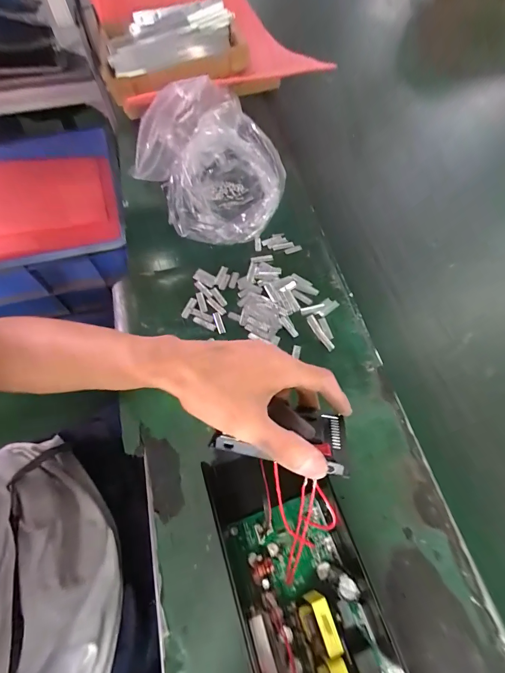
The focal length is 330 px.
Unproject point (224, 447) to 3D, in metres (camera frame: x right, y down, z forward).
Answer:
(-0.019, 0.077, 0.227)

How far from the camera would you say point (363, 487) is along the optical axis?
0.33m

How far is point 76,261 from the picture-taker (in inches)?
25.27

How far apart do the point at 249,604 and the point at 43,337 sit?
0.970 feet

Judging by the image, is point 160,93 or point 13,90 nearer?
point 160,93

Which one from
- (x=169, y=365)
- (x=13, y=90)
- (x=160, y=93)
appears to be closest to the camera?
(x=169, y=365)

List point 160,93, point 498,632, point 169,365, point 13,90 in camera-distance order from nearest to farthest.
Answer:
1. point 169,365
2. point 498,632
3. point 160,93
4. point 13,90

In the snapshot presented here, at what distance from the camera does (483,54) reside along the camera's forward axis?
2.972 ft

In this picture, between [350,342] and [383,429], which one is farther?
[350,342]

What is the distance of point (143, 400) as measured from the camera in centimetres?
37.4

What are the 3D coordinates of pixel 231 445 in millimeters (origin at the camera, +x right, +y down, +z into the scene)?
(-15, 75, 224)

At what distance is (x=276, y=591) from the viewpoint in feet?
0.92

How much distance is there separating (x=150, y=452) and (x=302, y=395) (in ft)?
0.57

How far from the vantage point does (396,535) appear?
31.0 cm

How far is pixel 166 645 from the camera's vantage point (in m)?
0.28

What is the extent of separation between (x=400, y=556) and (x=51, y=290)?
746mm

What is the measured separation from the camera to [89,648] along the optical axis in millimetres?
351

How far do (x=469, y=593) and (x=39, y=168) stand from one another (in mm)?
939

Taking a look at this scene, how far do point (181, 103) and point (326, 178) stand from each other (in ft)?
1.03

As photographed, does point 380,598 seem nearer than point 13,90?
Yes

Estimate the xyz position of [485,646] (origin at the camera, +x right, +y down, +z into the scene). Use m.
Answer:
(0.194, 0.258, 0.272)

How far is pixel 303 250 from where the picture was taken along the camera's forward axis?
0.47m

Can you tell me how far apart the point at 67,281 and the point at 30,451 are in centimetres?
38.2
